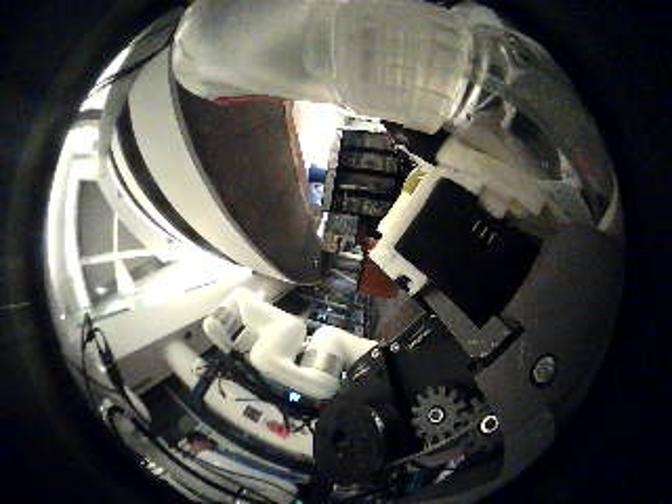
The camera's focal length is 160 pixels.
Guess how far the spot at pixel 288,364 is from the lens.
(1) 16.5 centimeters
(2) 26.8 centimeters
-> 2
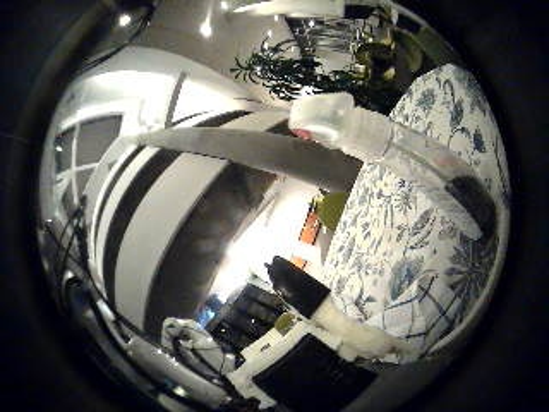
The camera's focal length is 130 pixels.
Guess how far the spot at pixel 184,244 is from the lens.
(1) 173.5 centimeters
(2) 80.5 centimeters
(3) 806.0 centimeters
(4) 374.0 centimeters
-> 1
